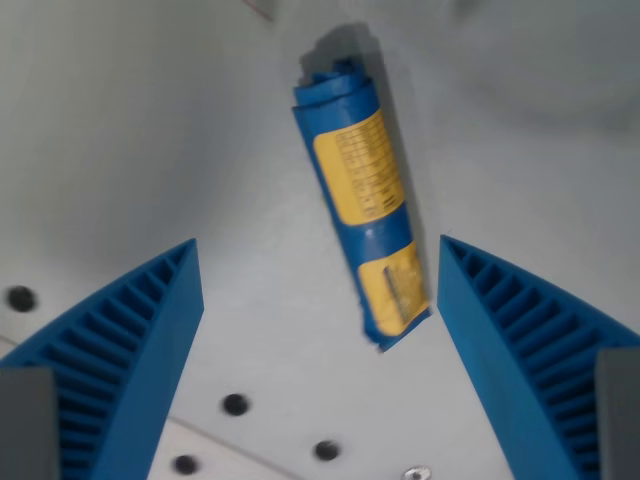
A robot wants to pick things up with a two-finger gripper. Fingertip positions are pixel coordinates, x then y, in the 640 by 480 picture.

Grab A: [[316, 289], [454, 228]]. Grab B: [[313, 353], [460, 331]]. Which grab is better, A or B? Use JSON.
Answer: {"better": "A", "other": "slips"}

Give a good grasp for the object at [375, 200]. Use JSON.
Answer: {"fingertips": [[312, 223], [426, 191]]}

